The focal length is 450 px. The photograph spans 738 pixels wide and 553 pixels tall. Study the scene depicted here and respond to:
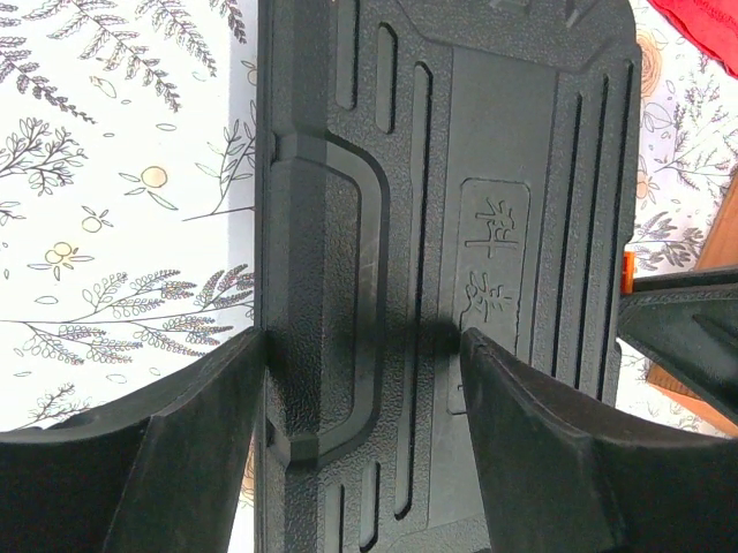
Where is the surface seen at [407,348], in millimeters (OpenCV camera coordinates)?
(11, 20, 138)

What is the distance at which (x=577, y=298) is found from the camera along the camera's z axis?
165mm

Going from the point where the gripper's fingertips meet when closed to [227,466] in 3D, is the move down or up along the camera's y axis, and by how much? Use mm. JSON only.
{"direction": "down", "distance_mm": 27}

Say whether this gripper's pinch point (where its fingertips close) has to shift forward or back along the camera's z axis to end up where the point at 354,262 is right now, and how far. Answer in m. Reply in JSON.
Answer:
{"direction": "back", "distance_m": 0.022}

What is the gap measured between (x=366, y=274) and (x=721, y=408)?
15.1 cm

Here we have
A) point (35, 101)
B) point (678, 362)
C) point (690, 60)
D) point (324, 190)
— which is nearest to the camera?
point (324, 190)

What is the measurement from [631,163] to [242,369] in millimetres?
157

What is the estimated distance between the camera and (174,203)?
6.62 inches

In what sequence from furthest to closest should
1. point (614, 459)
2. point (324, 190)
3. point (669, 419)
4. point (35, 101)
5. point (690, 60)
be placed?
point (669, 419) → point (690, 60) → point (35, 101) → point (324, 190) → point (614, 459)

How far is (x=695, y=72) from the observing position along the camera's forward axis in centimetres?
27.5

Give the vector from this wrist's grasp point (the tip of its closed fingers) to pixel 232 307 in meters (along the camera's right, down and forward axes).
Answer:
(-0.053, -0.009, 0.032)

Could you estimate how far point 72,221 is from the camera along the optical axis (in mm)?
156

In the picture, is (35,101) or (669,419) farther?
(669,419)

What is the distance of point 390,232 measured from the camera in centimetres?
13.0

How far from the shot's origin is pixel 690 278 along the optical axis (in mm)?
188

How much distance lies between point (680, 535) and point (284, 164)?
112 millimetres

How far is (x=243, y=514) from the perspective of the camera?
191 millimetres

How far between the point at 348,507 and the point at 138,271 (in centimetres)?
11.2

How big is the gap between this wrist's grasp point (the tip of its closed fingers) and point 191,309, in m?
0.072

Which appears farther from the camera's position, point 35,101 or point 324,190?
point 35,101

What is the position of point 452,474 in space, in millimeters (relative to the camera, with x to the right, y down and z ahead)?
(27, 65, 151)

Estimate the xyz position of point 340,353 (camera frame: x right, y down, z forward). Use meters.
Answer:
(-0.009, 0.020, 0.129)

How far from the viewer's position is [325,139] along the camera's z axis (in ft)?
0.395

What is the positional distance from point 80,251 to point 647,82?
0.303 metres

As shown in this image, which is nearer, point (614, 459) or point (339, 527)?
point (614, 459)

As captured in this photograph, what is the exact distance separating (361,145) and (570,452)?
9.1cm

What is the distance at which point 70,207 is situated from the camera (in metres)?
0.155
